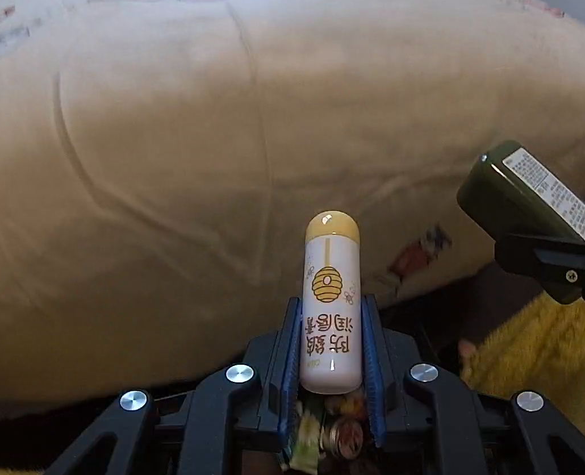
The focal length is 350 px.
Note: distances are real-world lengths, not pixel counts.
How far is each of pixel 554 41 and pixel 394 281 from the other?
320 millimetres

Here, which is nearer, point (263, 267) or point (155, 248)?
point (155, 248)

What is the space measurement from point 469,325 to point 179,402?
25.68 inches

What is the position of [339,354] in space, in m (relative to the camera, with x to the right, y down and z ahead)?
(0.013, 0.035, 0.099)

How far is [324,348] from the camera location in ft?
0.329

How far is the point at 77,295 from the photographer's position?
0.154m

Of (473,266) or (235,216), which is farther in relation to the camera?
(473,266)

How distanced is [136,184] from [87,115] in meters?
0.042

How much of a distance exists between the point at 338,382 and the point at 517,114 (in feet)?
0.711

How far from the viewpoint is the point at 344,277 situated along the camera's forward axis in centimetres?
11.6

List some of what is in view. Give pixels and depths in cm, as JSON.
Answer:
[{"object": "bed", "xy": [219, 109], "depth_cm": 14.9}]

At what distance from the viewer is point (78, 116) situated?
5.26 inches

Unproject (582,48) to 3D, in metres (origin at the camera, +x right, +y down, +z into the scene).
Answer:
(0.350, -0.233, 0.270)

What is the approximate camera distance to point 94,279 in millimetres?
154

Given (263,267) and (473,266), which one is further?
(473,266)

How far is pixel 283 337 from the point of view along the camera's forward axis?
9.7cm

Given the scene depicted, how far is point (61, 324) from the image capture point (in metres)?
0.160

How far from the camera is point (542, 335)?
0.298 metres
